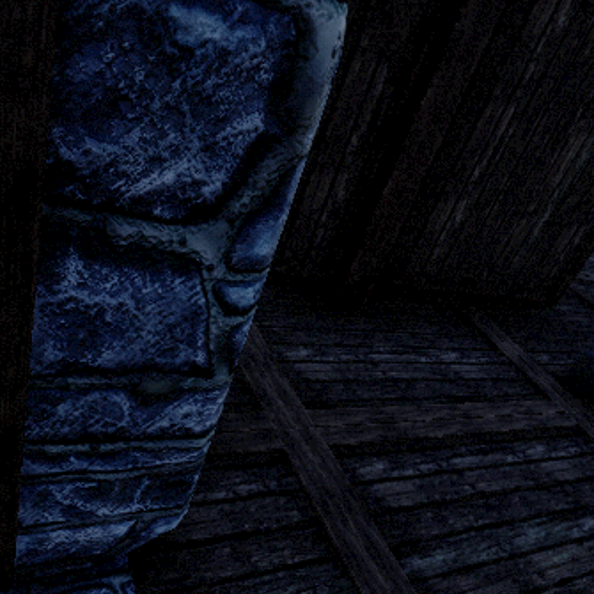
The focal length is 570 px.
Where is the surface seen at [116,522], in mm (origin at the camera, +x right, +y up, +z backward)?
(-716, -893, -2126)

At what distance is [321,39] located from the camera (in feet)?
4.89

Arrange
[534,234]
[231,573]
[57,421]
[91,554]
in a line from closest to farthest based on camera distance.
[57,421] → [91,554] → [231,573] → [534,234]

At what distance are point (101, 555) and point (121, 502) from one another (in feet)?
1.14

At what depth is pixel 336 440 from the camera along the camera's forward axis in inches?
140

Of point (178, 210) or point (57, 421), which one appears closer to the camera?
point (178, 210)

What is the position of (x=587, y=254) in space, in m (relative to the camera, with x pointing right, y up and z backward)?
(3.27, 0.43, -6.53)

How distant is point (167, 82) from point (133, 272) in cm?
49

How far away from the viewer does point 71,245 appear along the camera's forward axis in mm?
1479

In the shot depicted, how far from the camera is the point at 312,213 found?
4.76m

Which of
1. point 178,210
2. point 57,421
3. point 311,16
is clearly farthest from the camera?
point 57,421

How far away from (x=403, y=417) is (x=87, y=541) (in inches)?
98.7

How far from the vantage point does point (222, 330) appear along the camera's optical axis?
72.5 inches

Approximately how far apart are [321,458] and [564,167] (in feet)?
13.0

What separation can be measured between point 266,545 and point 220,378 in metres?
1.23

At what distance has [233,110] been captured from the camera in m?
1.47

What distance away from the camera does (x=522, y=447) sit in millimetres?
4289

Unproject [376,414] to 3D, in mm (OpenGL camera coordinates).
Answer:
(568, -856, -3976)

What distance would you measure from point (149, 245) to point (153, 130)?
0.30 meters

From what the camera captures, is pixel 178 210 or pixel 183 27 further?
pixel 178 210

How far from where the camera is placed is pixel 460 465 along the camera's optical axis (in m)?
3.83

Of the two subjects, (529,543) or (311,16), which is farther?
(529,543)

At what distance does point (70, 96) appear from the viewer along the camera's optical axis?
1308 millimetres
